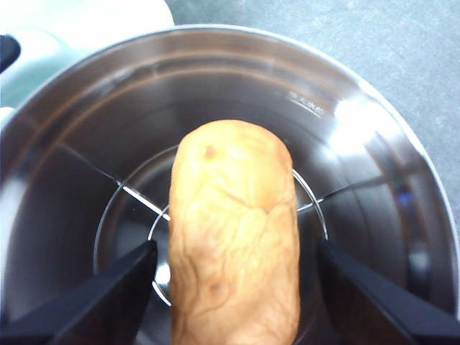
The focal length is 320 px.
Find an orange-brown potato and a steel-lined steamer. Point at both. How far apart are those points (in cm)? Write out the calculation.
Orange-brown potato: at (234, 231), depth ~ 10.2 cm
Steel-lined steamer: at (345, 94), depth ~ 11.2 cm
Offset in the image plane ~ 5.9 cm
Depth offset = 11.2 - 10.2 = 1.0 cm
Distance = sqrt(offset in the image plane**2 + depth offset**2) = sqrt(5.9**2 + 1.0**2) = 6.0 cm
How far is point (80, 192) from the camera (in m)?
0.130
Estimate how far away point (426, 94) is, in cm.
27.2
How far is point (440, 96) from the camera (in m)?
0.272
